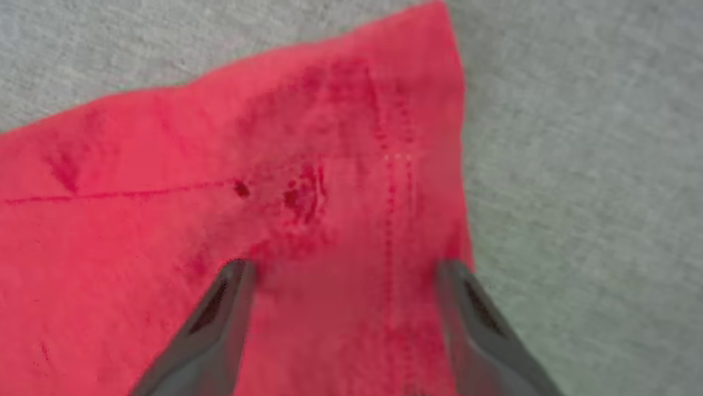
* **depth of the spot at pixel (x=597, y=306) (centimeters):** 11
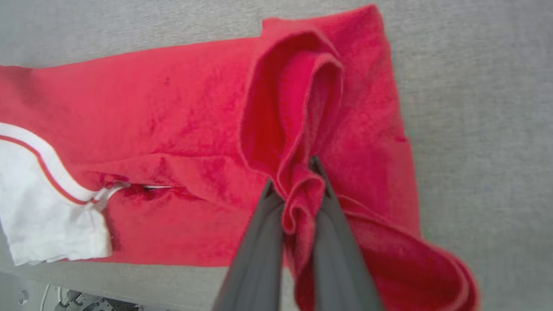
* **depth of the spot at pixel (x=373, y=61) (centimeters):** 13
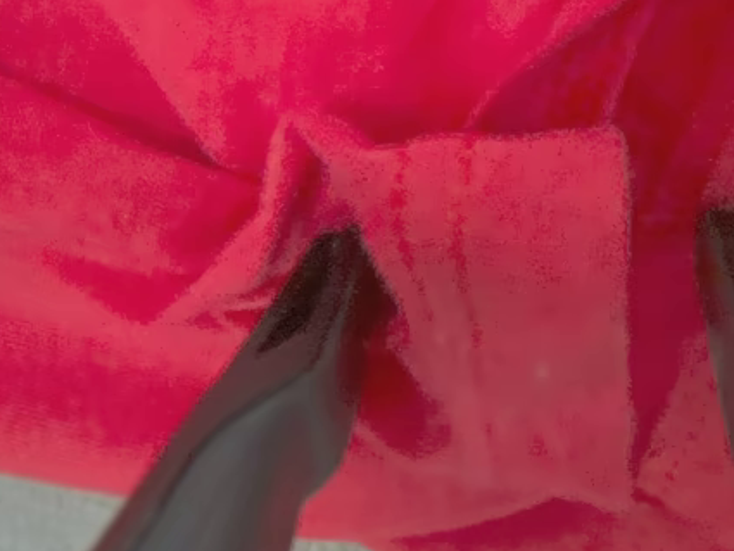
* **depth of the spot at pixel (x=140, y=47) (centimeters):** 11
